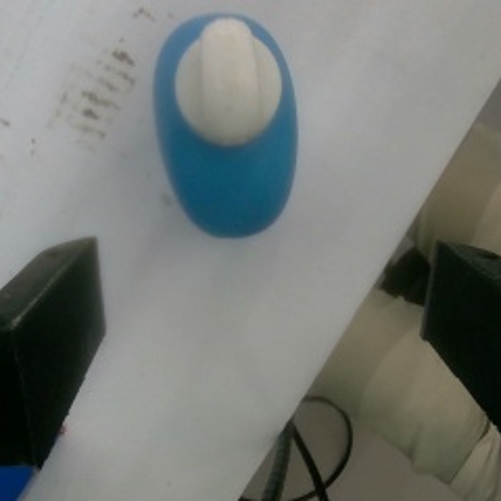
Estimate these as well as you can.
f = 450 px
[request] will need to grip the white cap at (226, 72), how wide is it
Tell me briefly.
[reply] Roughly 0.032 m.
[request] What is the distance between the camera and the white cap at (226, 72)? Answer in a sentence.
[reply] It's 0.129 m away.
